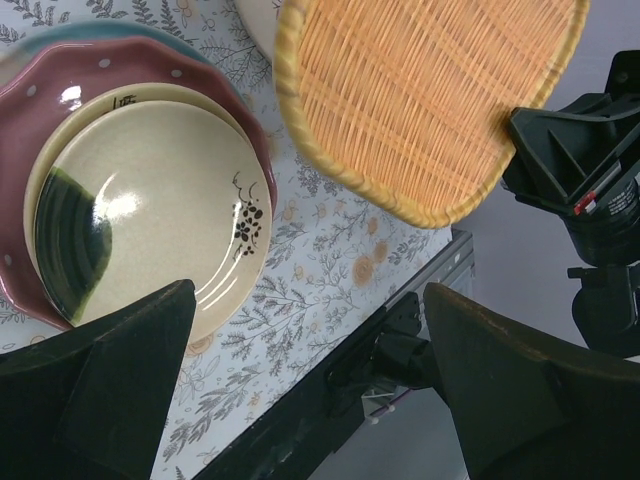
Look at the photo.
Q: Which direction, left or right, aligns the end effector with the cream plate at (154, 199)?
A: left
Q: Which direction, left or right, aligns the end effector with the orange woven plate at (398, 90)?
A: right
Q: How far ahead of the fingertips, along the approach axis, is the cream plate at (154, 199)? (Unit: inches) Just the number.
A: 3.5
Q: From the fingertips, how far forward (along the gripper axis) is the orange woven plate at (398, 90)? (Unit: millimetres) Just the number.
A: 119
